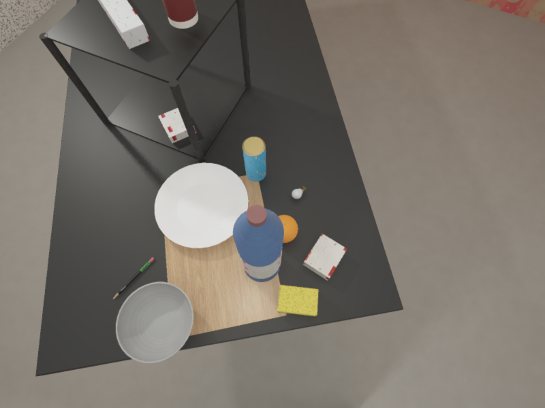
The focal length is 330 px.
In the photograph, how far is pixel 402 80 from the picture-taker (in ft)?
7.21

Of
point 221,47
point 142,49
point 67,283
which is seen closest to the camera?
point 142,49

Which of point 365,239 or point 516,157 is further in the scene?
point 516,157

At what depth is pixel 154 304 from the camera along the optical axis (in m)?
0.72

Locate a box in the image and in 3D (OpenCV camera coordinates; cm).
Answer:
[174,125], at (-26.9, -21.5, 89.0)

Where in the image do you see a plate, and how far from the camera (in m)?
(200, 205), 0.825 m

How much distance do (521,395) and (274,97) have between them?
5.519ft

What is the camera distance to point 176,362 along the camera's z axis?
149.8 cm

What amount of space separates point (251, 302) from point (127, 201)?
40.9 centimetres

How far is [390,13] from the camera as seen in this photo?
2.47 m

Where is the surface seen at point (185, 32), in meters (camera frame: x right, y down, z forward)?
(-0.182, -0.360, 0.681)

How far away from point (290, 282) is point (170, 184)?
388mm

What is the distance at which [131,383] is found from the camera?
57.60 inches

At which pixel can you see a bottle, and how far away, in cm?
[259,242], 51.9 cm

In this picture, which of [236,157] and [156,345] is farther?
[236,157]

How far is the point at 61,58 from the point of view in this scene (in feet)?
2.37

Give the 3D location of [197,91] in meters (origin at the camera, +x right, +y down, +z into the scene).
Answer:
(-0.225, -0.338, 0.974)

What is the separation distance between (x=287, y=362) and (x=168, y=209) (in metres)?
1.05

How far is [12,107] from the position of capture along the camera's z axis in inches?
82.32

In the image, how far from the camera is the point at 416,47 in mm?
2322
